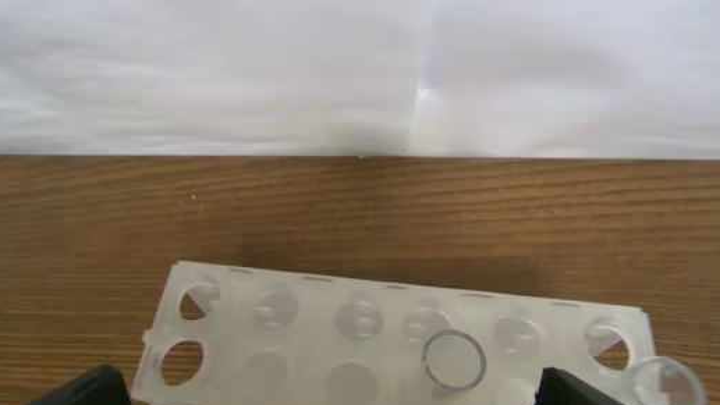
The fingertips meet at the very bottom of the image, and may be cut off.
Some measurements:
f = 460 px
Measured along the approach axis, the fingertips are short of the translucent plastic rack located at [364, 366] by 4.6 centimetres.
Taken left-right from the claw, the translucent plastic rack is located 0.8 centimetres to the right.
